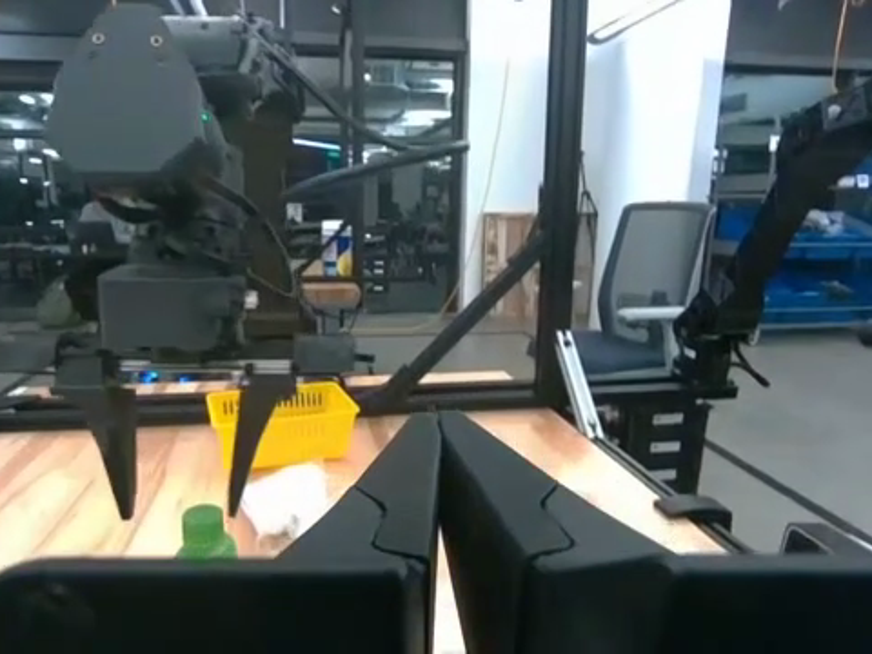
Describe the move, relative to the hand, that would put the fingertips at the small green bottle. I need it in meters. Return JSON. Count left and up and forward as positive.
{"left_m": 0.11, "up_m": -0.17, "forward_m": 0.17}
